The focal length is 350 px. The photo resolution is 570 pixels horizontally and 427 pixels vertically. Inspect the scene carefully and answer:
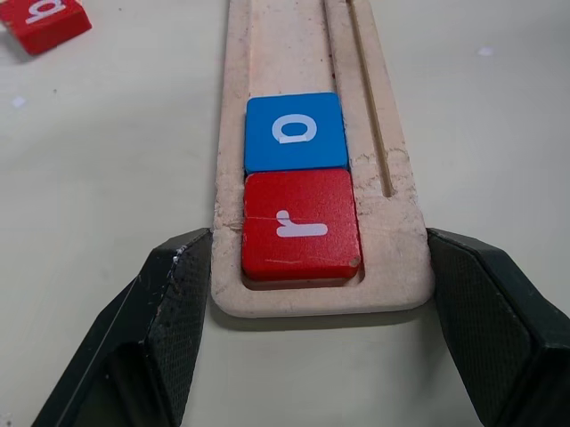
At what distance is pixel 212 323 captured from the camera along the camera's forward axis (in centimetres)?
9.2

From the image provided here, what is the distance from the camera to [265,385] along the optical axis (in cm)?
8.4

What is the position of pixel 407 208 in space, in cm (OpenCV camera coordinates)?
(3.4, -0.2, 9.8)

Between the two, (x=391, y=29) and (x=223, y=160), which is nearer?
(x=223, y=160)

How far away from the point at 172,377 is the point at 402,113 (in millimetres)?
105

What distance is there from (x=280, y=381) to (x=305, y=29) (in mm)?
129

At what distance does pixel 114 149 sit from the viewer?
122mm

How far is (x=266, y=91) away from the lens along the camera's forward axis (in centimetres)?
12.6

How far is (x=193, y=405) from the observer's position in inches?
3.22

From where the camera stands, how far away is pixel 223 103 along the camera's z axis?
0.122 m

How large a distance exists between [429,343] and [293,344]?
3.4cm

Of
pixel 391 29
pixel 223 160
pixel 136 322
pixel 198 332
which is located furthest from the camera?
pixel 391 29

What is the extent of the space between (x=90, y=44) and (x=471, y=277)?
17.1 centimetres

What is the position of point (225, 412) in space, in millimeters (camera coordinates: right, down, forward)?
(-14, 46, 81)

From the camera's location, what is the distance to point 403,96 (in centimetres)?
12.4

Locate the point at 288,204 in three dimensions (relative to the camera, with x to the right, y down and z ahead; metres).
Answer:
(0.001, -0.003, 0.095)

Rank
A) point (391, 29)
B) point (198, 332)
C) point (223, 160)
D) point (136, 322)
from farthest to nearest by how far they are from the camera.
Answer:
point (391, 29)
point (223, 160)
point (198, 332)
point (136, 322)

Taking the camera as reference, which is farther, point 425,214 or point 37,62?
point 37,62

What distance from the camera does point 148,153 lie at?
0.394ft

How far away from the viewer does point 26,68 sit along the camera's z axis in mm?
146

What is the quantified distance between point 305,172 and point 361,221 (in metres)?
0.021
